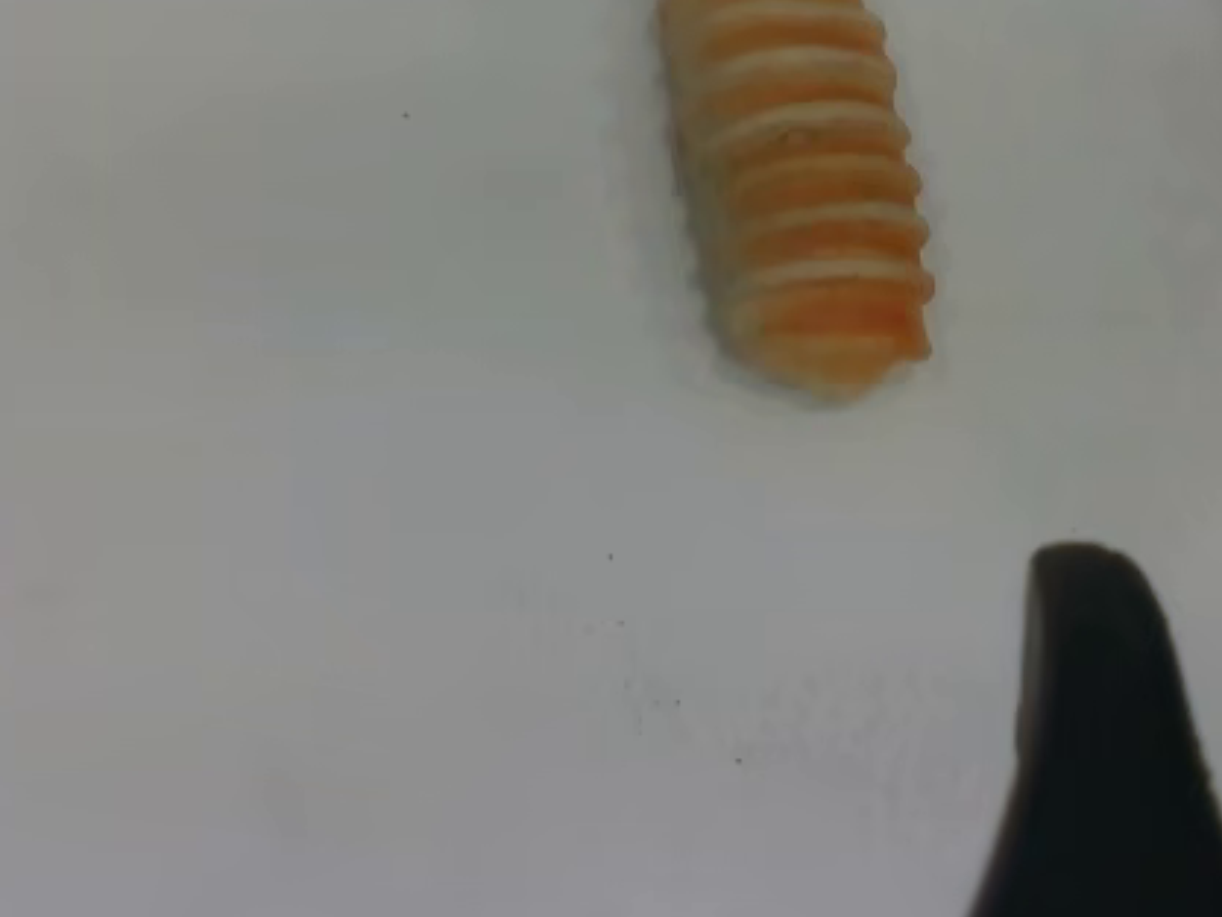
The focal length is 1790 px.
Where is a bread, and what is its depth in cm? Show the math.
Pixel: (780, 80)
Edge pixels: (682, 178), (906, 130)
Size in the image = √((906 − 682)² + (178 − 130)²) = 229 px
Real size ≈ 6.4 cm
Depth = focal length × real size / size in the image = 1790 × 6.4 / 229 = 50.0 cm
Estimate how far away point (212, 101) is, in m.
0.505
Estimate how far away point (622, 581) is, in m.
0.471
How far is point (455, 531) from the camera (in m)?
0.468
